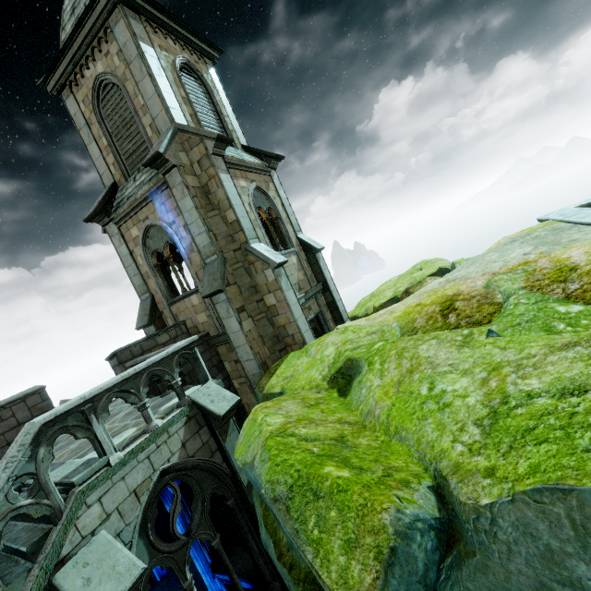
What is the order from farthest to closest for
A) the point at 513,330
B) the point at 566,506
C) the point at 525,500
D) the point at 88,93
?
1. the point at 88,93
2. the point at 513,330
3. the point at 525,500
4. the point at 566,506

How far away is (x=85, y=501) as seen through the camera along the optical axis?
470 cm

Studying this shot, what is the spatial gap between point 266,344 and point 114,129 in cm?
1068

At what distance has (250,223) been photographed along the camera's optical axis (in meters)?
11.1

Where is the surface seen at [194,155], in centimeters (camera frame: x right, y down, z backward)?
(-364, -504, -1065)

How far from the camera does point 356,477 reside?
2984 millimetres

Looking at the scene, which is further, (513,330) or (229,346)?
(229,346)

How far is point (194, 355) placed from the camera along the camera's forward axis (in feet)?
24.2

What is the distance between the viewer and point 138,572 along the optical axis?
435cm

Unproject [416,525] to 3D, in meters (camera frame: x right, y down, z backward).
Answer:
(1.05, 1.99, -2.56)

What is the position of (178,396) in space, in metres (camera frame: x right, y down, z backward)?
(-2.67, 2.31, -6.76)

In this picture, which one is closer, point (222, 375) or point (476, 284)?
point (476, 284)

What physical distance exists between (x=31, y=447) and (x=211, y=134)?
31.6ft

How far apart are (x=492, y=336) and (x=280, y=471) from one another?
3.36 meters

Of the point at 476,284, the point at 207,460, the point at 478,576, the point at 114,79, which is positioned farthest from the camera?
the point at 114,79

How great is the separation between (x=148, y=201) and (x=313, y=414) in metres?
9.99

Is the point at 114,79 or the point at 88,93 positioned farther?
the point at 88,93

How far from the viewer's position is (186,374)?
33.4 feet

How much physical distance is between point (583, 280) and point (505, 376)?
264cm

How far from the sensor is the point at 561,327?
3.94 m

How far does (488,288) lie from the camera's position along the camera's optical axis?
548 centimetres

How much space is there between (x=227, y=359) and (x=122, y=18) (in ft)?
42.0

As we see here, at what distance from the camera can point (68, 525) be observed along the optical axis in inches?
175
